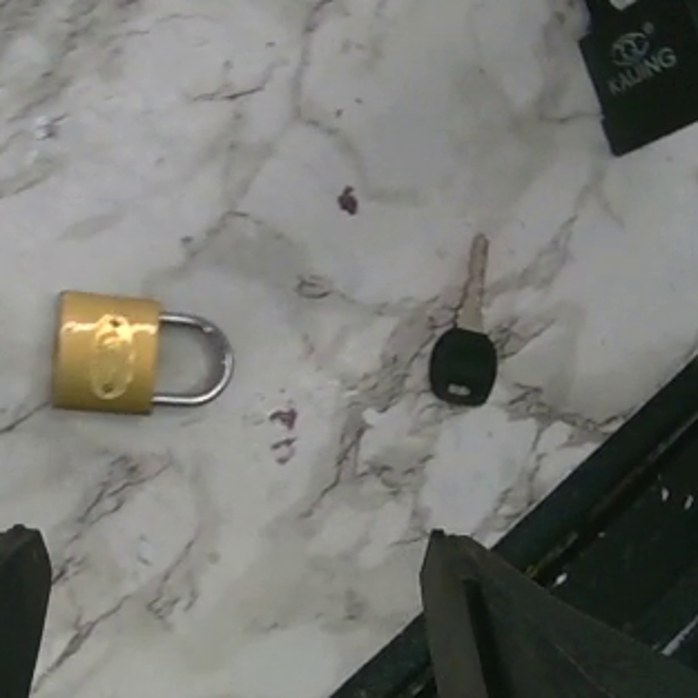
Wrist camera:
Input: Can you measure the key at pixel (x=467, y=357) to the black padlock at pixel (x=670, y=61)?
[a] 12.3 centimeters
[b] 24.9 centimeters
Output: a
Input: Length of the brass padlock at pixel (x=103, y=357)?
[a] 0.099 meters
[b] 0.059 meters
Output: b
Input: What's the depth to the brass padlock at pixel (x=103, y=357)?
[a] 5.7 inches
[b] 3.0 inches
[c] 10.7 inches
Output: c
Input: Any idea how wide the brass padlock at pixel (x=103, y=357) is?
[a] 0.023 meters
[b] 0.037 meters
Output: b
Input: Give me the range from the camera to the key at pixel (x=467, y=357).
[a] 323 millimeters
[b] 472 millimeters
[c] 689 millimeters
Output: a
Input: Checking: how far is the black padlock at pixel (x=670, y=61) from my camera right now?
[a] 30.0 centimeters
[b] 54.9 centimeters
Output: a
